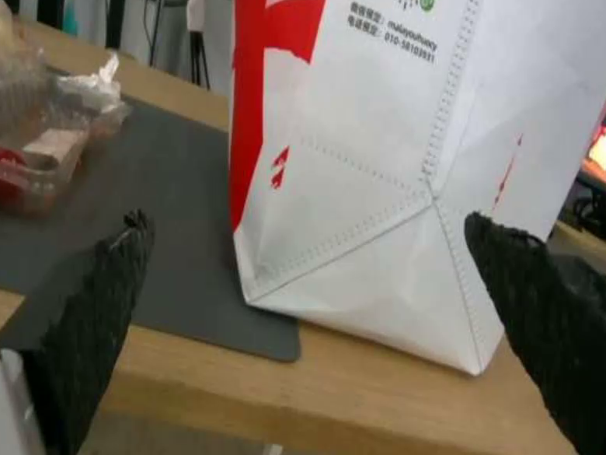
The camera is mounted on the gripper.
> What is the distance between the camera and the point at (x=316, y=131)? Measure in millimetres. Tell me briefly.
In this image, the depth of the point at (x=316, y=131) is roughly 249mm.
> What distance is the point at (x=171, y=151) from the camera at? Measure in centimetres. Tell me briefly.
The camera is separated from the point at (x=171, y=151) by 43.9cm.
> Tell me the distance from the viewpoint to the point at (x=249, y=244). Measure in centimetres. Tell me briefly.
The camera is separated from the point at (x=249, y=244) by 27.7cm.
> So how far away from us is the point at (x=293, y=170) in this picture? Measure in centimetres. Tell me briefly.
Looking through the camera, the point at (x=293, y=170) is about 25.5cm away.
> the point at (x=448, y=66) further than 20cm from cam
Yes.
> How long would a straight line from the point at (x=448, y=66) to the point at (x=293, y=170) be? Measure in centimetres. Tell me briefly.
The 3D distance between the point at (x=448, y=66) and the point at (x=293, y=170) comes to 11.0cm.
